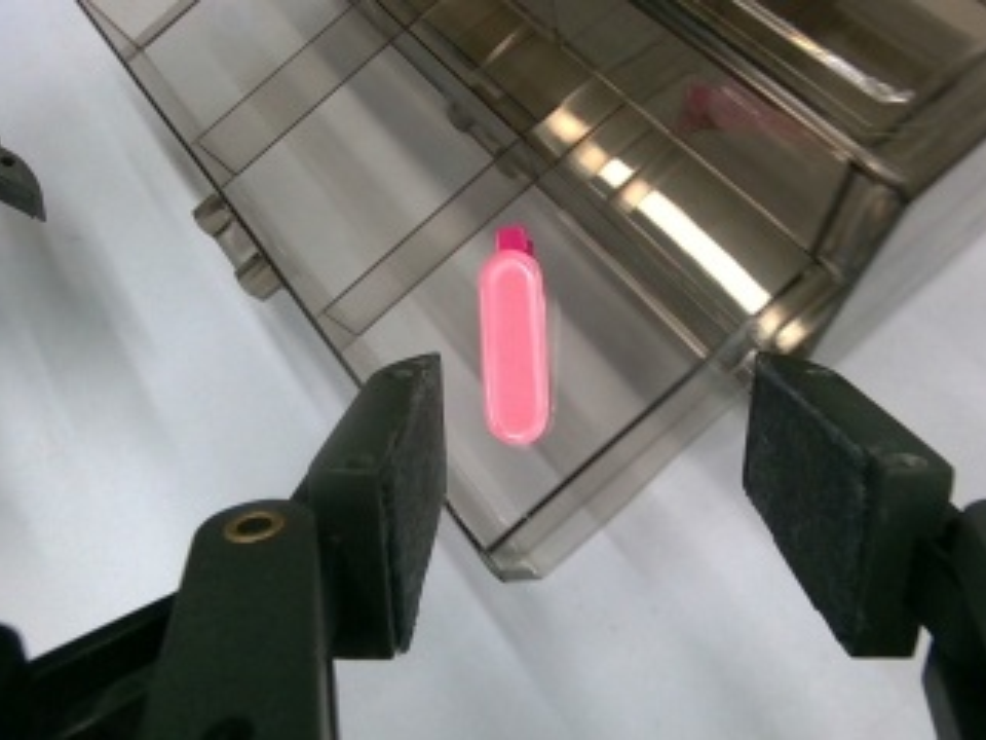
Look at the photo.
> What's the actual width across the small pink bottle @ x=509, y=285 (mm)? Roughly is fine. Digits only.
15
> How long is the small pink bottle @ x=509, y=285 in reality (mm)? Roughly is fine. Digits only.
52
